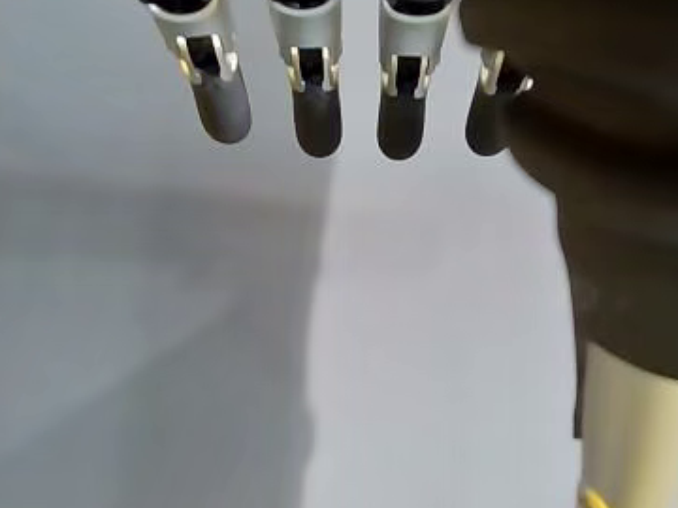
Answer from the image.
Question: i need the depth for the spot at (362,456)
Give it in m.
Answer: Close to 0.586 m.

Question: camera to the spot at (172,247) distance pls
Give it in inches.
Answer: 22.9 in, roughly.

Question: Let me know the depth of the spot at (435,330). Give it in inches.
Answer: The camera is 24.8 in from the spot at (435,330).

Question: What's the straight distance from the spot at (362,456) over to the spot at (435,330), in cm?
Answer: About 15.9 cm.

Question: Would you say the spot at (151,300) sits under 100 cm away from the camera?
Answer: yes

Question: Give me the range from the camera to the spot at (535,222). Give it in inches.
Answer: 27.3 in, roughly.

